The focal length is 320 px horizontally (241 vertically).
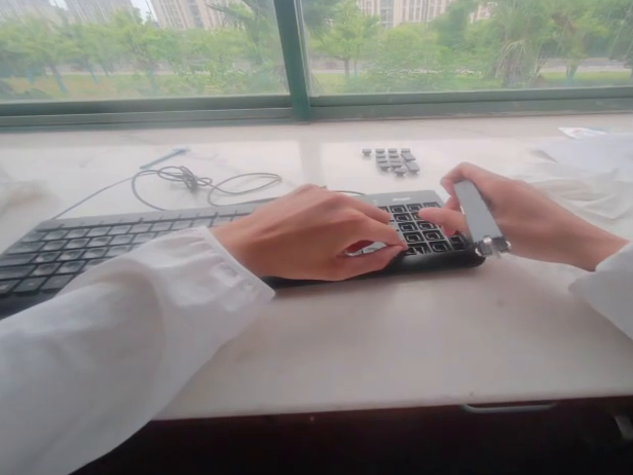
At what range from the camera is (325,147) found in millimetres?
571

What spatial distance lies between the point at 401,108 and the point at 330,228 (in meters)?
0.68

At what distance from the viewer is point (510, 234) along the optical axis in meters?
0.20

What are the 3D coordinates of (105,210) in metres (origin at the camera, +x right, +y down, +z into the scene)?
(-0.237, -0.043, 0.398)

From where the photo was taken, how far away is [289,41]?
0.58 m

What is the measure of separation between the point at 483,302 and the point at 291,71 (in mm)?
686

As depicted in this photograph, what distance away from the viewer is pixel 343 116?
72.3 centimetres

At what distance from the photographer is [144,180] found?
52.5 cm

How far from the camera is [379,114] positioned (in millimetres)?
717

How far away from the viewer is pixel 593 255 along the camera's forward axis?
185 millimetres

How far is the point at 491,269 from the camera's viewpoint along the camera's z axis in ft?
0.85

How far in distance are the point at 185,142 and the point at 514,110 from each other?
2.612 ft

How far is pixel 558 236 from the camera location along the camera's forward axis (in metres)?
0.19

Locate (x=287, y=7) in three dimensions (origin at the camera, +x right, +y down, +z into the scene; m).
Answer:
(-0.057, -0.567, 0.539)

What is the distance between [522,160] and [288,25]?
54.9cm

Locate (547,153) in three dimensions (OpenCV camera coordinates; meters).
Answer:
(0.381, -0.181, 0.459)
